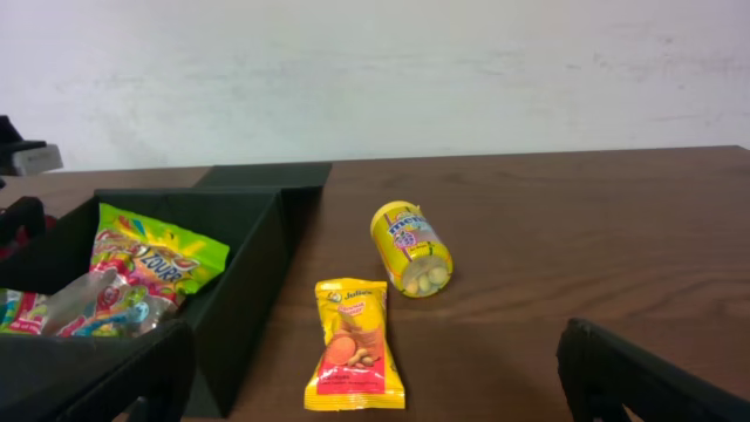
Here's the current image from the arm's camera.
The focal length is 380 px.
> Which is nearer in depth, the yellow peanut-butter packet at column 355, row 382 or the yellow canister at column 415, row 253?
the yellow peanut-butter packet
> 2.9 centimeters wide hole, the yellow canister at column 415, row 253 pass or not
no
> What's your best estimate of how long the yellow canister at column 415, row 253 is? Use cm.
approx. 9.5 centimeters
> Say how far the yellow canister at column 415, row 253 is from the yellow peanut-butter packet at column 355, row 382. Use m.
approx. 0.110 meters
